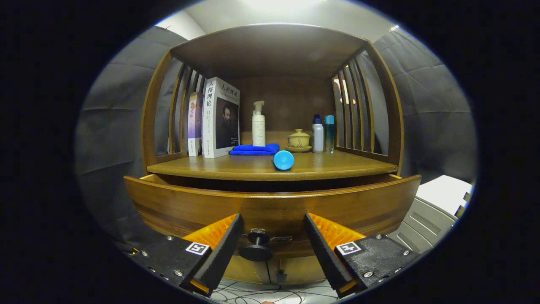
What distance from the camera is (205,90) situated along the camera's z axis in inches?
12.81

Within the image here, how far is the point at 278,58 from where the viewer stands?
0.35 metres

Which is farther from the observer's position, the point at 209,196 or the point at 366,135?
the point at 366,135

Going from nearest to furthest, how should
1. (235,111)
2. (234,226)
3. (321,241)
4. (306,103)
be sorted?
1. (321,241)
2. (234,226)
3. (235,111)
4. (306,103)

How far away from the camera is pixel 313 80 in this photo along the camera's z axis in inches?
19.36

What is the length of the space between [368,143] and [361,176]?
5.64 inches

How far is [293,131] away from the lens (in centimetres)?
53.7

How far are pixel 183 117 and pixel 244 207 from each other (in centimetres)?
38.3

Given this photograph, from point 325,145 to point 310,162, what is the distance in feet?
0.69

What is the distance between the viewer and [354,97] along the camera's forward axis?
0.35 m

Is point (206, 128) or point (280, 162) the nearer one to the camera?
point (280, 162)

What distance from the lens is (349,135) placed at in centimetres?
41.8

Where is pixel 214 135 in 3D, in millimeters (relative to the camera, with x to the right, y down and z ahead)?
(-160, -68, 342)

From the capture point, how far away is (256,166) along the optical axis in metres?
0.25

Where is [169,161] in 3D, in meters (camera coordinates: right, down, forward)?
(-0.282, 0.011, 0.297)

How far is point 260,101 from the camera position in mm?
416

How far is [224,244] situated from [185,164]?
254 mm

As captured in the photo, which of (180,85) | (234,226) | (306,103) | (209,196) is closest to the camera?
(234,226)

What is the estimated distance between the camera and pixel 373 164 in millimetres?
225

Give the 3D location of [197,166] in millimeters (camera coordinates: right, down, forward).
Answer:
(-154, 20, 249)

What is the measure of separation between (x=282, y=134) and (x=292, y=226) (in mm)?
445

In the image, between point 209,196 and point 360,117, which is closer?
point 209,196

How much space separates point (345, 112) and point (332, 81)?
197 mm
